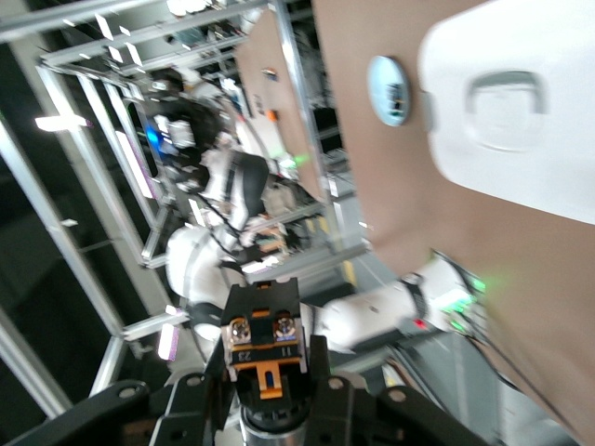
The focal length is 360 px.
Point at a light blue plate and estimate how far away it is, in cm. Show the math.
Position in the image: (387, 79)
Opposite edges: (386, 57), (391, 126)
Size in the image = √((391 - 386)² + (126 - 57)²) = 69 px
Physical size ≈ 18.4 cm
Distance = focal length × physical size / size in the image = 360 × 18.4 / 69 = 96.0 cm
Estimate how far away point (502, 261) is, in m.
0.77
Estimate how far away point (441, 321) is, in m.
0.97
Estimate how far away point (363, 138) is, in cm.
129.9
